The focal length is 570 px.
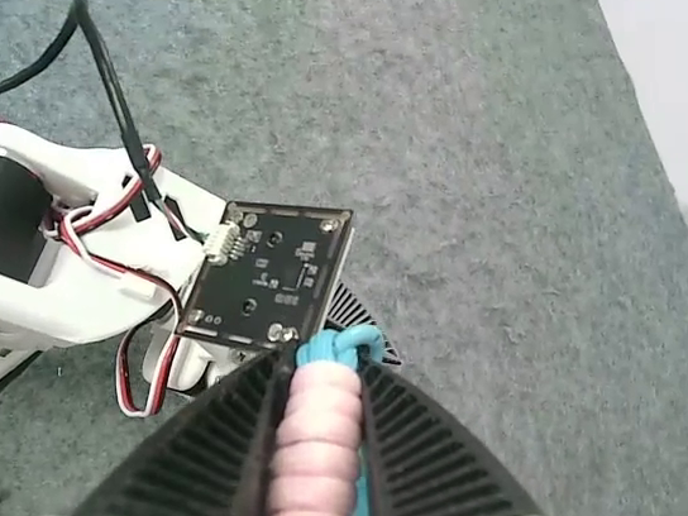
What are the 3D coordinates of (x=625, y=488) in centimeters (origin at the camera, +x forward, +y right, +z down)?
(42.0, 21.1, 17.3)

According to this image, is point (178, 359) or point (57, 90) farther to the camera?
point (57, 90)

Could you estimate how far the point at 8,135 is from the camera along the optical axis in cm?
17.2

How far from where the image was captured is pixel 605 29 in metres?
0.570

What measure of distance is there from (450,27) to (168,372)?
1.352ft

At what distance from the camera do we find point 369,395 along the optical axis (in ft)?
0.379

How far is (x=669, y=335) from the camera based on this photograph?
48.2 centimetres

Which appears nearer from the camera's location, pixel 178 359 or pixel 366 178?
pixel 178 359

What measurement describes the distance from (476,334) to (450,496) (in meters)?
0.337

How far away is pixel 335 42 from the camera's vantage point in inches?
17.30

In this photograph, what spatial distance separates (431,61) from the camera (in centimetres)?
47.1

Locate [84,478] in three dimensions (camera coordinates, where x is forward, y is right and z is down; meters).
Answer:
(0.300, -0.134, 0.114)

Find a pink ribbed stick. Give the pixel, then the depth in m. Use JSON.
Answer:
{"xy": [315, 447], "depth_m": 0.106}

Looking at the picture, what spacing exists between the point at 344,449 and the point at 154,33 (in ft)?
1.172

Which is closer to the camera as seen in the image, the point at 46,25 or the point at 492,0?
the point at 46,25

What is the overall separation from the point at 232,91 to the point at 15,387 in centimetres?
22.4

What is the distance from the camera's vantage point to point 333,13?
17.59 inches

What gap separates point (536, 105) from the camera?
502 mm
